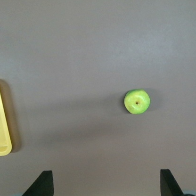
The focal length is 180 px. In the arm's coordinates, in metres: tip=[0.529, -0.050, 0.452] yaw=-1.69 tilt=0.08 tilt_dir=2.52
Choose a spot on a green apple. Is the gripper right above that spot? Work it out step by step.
Green apple: pixel (137, 101)
Going straight down, the gripper lands at: (119, 99)
Gap right in the picture ~ 0.056 m
Gap up in the picture ~ 0.003 m
Picture right, in the arm's axes = (cos(yaw), sin(yaw)) = (cos(-1.69), sin(-1.69)) = (-0.119, -0.993)
Picture up, in the arm's axes = (-sin(yaw), cos(yaw)) = (0.993, -0.119)
Move = gap right * picture right + gap up * picture up = 0.056 * (-0.119, -0.993) + 0.003 * (0.993, -0.119) = (-0.004, -0.056) m
New position = tip + move = (0.529, -0.050) + (-0.004, -0.056) = (0.525, -0.106) m
Length of the move = sqrt((-0.004)**2 + (-0.056)**2) = 0.056 m
Lined up (within 0.02 m)? 0.056 >= 0.02, so no
